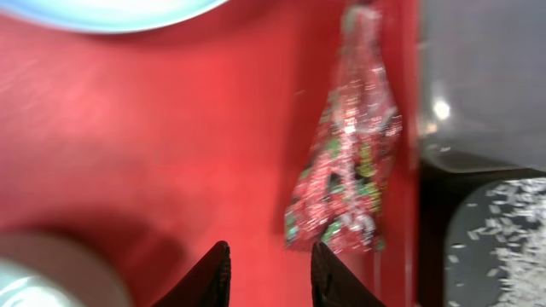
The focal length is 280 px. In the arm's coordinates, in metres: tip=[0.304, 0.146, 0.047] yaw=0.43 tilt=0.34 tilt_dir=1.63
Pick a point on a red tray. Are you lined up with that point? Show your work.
Red tray: at (158, 119)
Where the gripper would land: (257, 205)
Offset right in the image ≈ -0.050 m
Offset up in the image ≈ 0.046 m
Image right, in the arm's axes = (cos(yaw), sin(yaw)) = (cos(0.43), sin(0.43)) = (0.909, 0.417)
Image up, in the arm's axes = (-sin(yaw), cos(yaw)) = (-0.417, 0.909)
Move = offset right · image right + offset up · image up = -0.050 · (0.909, 0.417) + 0.046 · (-0.417, 0.909) = (-0.065, 0.021) m
Goal = tip + move = (0.304, 0.146) + (-0.065, 0.021) = (0.239, 0.167) m
Length of the move = √((-0.065)² + 0.021²) = 0.068 m
Lined up (within 0.02 m)? 0.068 ≥ 0.02, so no
